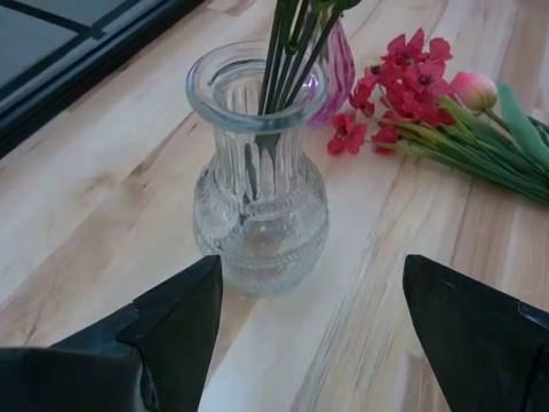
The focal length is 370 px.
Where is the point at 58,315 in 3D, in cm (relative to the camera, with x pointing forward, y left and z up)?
(22.0, 12.9, -6.5)

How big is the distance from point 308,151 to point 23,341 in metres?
0.227

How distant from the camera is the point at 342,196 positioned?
273mm

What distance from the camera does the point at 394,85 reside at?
280 millimetres

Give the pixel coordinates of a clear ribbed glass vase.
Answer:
(257, 172)

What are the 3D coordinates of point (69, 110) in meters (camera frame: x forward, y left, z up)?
(0.321, 0.177, 0.083)

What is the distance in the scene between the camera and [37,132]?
306 millimetres

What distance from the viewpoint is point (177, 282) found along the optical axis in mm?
87

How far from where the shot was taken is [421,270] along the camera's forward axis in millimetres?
95

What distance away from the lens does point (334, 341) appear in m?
0.213

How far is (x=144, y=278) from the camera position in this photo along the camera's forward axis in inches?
9.22

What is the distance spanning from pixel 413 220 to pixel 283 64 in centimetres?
18.0

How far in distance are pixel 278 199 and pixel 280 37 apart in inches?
2.87

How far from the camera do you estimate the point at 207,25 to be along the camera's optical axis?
40.2 cm

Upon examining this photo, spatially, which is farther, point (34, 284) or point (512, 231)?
point (512, 231)

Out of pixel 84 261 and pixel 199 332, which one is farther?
pixel 84 261

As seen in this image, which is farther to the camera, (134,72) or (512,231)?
(134,72)

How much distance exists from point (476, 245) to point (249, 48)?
202 mm
